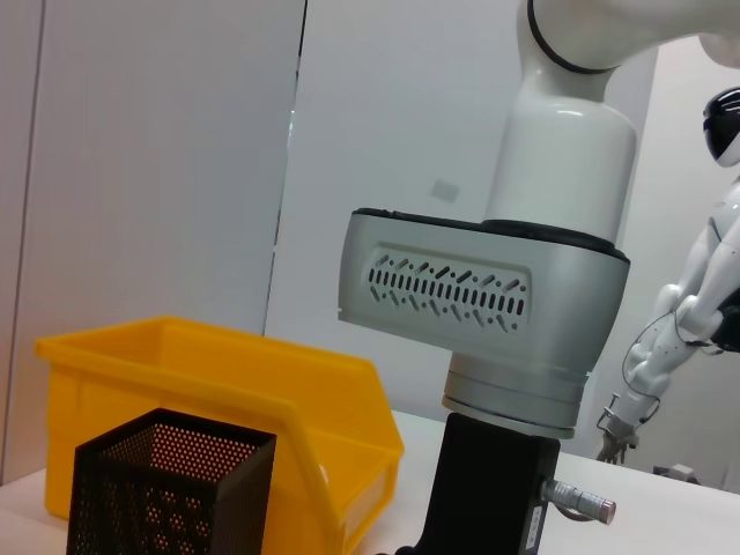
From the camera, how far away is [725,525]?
24.63 inches

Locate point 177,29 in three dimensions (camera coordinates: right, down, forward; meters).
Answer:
(-0.159, -0.217, 0.614)

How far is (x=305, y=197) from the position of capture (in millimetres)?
860

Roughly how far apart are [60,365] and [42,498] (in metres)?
0.118

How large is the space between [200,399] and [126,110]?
272 millimetres

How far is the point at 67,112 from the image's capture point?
507 mm

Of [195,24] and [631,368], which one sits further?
[631,368]

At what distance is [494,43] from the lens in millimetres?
803

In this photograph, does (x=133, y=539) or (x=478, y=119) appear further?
(x=478, y=119)

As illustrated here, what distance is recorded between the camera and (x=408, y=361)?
0.844 m

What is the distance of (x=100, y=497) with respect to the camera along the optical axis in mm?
321

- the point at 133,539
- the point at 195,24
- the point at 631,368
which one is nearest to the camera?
the point at 133,539

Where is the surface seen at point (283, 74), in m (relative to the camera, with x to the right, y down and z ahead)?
(-0.091, -0.240, 0.821)

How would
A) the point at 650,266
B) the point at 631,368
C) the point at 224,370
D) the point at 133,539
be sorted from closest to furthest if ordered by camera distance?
1. the point at 133,539
2. the point at 224,370
3. the point at 631,368
4. the point at 650,266

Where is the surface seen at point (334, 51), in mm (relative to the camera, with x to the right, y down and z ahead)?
(-32, -273, 843)

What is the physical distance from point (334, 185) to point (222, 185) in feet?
0.550

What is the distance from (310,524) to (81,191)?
0.303 m

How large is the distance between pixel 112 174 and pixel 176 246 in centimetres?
11.7

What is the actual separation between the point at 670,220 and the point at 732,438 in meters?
0.791

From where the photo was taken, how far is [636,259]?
7.767ft

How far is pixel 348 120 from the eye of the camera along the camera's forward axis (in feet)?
2.767

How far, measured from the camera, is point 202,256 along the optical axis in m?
0.712

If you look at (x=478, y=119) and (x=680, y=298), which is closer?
(x=478, y=119)
